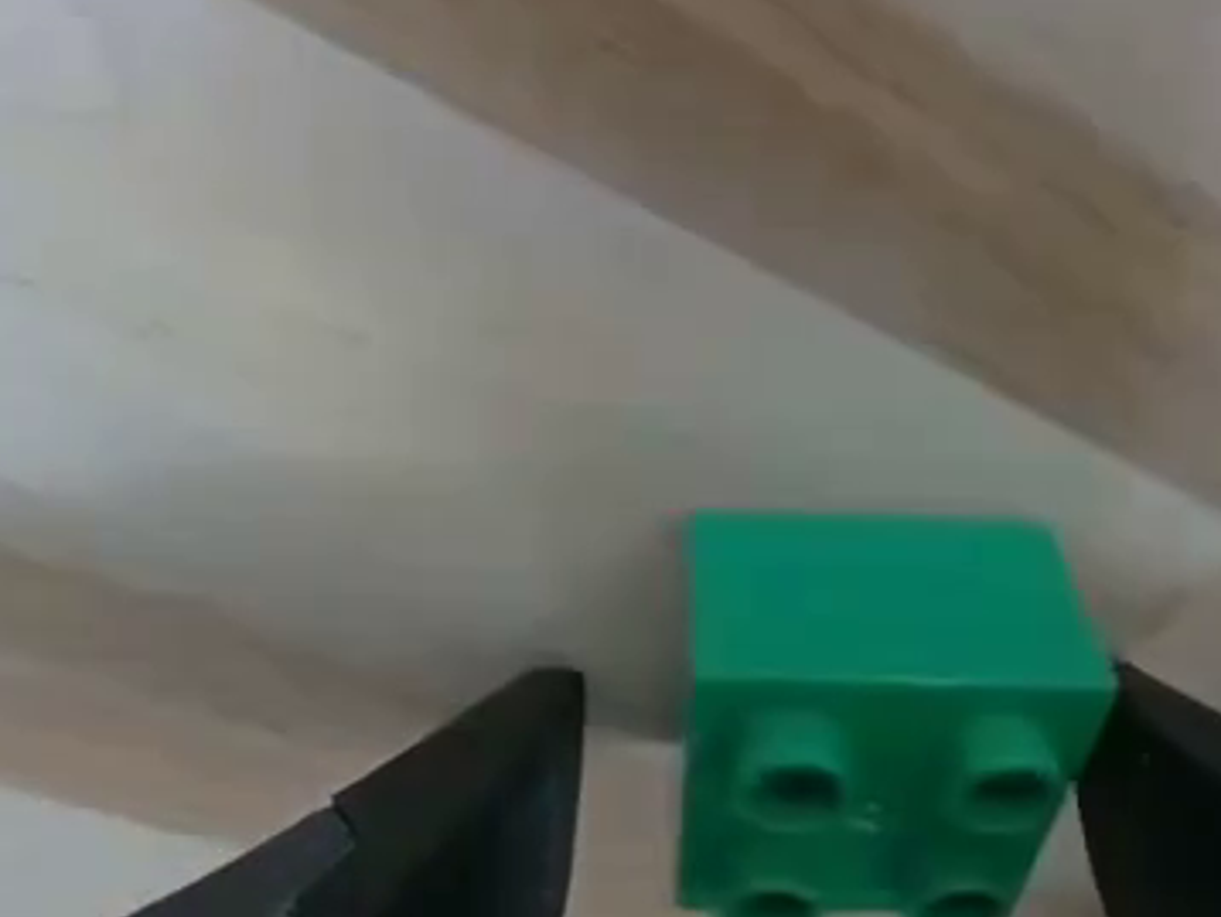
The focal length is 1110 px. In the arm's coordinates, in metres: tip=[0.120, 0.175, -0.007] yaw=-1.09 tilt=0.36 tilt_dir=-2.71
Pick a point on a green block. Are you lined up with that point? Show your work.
Green block: pixel (895, 720)
Going straight down, the gripper lands at: (816, 715)
Offset right in the picture ≈ 0.003 m
Offset up in the picture ≈ 0.020 m
Picture right, in the arm's axes = (cos(yaw), sin(yaw)) = (cos(-1.09), sin(-1.09)) = (0.462, -0.887)
Picture up, in the arm's axes = (-sin(yaw), cos(yaw)) = (0.887, 0.462)
Move = offset right * picture right + offset up * picture up = 0.003 * (0.462, -0.887) + 0.020 * (0.887, 0.462) = (0.019, 0.007) m
Goal = tip + move = (0.120, 0.175) + (0.019, 0.007) = (0.139, 0.182) m
Length of the move = sqrt(0.019^2 + 0.007^2) = 0.02025 m
Lined up (within 0.02 m)? 0.02025 >= 0.02, so no
